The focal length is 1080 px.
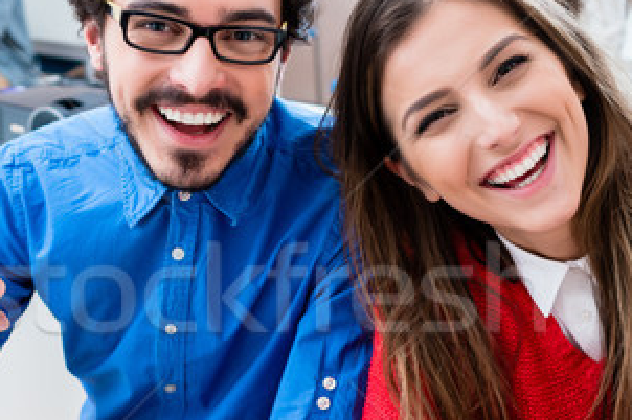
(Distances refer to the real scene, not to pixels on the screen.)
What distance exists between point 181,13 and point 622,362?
55 centimetres

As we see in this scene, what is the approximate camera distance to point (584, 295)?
1.07 metres

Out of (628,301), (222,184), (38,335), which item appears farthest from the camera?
(38,335)

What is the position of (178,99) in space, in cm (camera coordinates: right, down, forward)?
(-15, -12, 115)

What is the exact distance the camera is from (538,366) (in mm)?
1039

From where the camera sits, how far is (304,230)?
121 centimetres

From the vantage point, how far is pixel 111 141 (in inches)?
49.7

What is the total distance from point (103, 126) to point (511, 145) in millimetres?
522

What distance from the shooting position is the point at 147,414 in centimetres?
126

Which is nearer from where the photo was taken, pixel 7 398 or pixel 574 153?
pixel 574 153

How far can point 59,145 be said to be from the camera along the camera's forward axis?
1.26m

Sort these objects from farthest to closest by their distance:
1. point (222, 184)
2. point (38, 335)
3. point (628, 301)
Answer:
point (38, 335) → point (222, 184) → point (628, 301)

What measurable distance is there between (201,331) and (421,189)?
309 mm

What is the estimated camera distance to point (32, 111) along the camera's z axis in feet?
6.32

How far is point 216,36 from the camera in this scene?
113cm

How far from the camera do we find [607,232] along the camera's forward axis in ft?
3.46

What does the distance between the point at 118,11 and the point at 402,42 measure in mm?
324

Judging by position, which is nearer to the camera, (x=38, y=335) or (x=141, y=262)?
(x=141, y=262)

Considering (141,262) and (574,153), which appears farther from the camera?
(141,262)

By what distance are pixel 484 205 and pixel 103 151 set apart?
1.54 ft

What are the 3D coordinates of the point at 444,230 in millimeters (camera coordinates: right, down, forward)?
(131, 22, 1109)

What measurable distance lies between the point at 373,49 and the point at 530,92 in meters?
0.15

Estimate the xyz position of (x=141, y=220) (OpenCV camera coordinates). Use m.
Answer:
(-0.20, 0.01, 1.21)
